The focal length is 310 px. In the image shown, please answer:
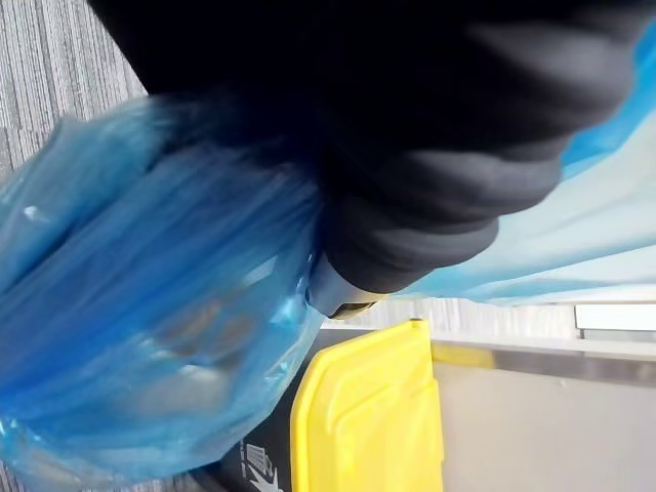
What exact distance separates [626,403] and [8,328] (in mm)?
610

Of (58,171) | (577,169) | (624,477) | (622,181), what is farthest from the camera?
(624,477)

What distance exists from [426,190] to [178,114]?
5.3 cm

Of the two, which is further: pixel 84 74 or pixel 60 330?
pixel 84 74

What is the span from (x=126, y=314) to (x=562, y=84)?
9.7 cm

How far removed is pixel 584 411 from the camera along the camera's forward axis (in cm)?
44.8

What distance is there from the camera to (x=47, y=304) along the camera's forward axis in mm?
73

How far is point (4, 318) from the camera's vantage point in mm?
71

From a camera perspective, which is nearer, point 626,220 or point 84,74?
point 626,220

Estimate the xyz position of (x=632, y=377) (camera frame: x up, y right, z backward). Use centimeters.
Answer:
(-16.1, 39.5, -40.8)

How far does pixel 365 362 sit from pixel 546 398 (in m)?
0.320

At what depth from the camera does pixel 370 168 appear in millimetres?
61

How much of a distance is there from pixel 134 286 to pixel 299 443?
0.325 metres

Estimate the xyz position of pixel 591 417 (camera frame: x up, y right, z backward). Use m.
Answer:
(-0.232, 0.368, -0.443)

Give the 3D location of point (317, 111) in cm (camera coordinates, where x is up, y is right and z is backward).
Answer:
(3.0, -0.4, -6.4)

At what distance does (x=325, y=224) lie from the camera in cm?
7.6

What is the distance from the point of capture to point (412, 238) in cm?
6.6

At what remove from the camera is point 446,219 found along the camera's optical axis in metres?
0.061

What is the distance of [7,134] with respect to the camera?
0.467 metres

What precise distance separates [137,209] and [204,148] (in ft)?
0.068

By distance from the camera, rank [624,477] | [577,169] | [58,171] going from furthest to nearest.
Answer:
[624,477], [577,169], [58,171]

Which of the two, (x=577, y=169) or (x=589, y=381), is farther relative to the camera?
(x=589, y=381)

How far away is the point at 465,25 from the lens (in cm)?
4.2
